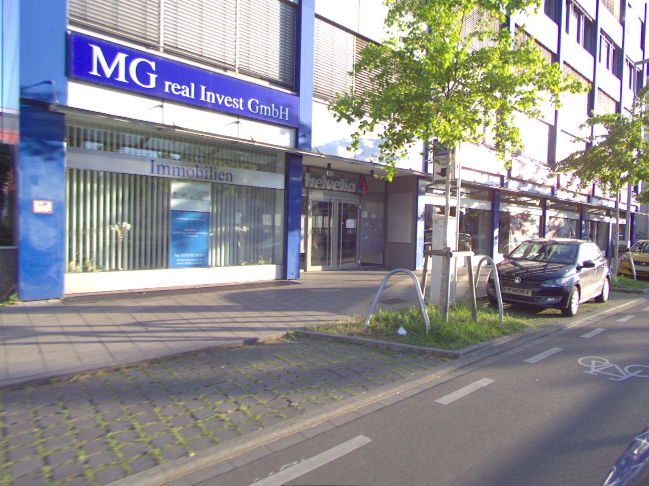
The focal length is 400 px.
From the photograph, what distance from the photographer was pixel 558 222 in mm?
20878

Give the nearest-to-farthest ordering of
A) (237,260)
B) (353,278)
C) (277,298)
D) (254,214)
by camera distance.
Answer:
(277,298), (237,260), (353,278), (254,214)

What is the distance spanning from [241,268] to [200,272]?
982 millimetres

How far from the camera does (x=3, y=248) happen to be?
640 centimetres

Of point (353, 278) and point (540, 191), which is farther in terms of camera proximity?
point (540, 191)

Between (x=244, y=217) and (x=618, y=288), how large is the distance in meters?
10.6

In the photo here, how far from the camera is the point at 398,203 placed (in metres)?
13.8

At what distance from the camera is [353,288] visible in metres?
8.84

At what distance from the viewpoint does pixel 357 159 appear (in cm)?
986

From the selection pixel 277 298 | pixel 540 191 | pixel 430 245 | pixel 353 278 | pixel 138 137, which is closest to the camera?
pixel 430 245

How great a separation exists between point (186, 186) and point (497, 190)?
13.8 m

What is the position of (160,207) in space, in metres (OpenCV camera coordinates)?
(-3.50, -0.73, 8.55)

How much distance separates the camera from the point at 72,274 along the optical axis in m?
7.12

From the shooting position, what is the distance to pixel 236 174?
29.6 feet

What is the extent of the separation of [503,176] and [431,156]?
994 centimetres

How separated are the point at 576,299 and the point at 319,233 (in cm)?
1111

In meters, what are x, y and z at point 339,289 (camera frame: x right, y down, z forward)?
(0.33, 0.97, 8.70)

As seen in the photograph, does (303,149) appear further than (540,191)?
No

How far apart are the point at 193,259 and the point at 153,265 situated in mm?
802

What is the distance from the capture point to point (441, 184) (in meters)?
17.0

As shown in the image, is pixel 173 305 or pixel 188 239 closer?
pixel 173 305

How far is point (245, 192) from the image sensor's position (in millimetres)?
9793

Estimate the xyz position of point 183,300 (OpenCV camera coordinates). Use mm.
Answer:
(-2436, 954, 6983)
